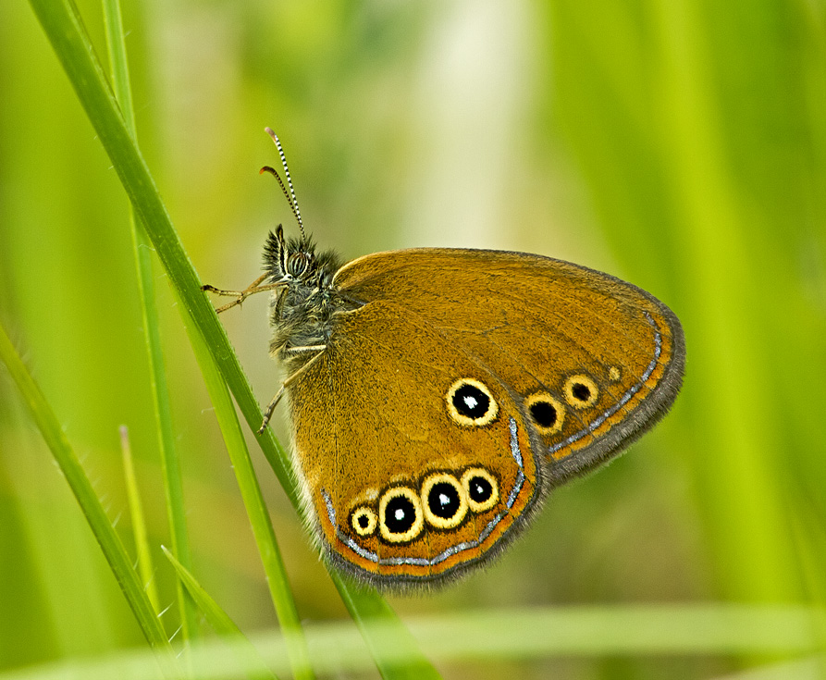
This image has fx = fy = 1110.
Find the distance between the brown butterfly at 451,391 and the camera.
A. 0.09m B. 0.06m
B
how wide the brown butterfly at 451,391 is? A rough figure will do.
0.02m
